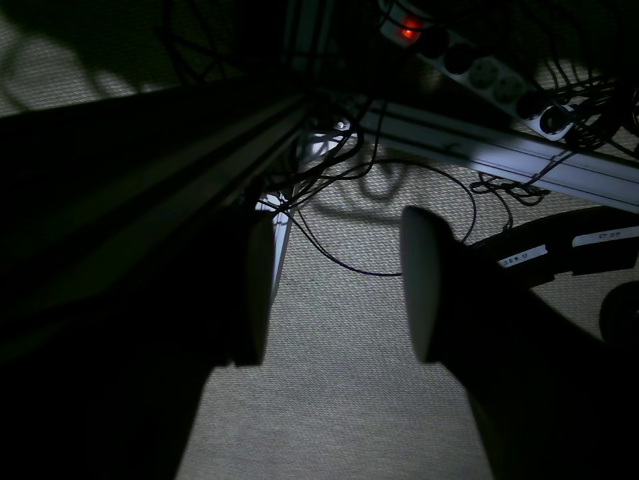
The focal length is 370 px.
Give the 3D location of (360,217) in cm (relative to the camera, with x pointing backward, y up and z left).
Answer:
(-82.8, 5.0, -9.4)

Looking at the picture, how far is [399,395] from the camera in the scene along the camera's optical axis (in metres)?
1.086

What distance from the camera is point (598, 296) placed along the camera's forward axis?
2.802 ft

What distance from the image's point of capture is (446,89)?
0.678m

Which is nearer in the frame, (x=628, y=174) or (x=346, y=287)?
(x=628, y=174)

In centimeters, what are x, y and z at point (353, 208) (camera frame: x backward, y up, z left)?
(-82.0, 7.1, -7.6)

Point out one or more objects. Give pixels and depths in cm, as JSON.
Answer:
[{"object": "power strip", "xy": [484, 74], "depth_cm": 60.8}]

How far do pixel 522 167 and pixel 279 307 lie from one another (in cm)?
66.0

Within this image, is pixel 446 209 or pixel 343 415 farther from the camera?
pixel 343 415

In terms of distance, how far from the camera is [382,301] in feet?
3.049

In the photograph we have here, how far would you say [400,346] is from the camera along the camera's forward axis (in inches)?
39.10

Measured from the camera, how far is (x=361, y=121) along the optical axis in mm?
678

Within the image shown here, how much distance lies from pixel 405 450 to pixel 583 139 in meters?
1.070

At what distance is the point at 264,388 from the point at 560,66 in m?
1.112

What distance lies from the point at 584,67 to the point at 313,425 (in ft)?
3.906

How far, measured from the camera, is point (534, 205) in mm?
761

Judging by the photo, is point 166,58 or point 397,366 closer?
point 166,58

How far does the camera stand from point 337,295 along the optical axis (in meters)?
0.939
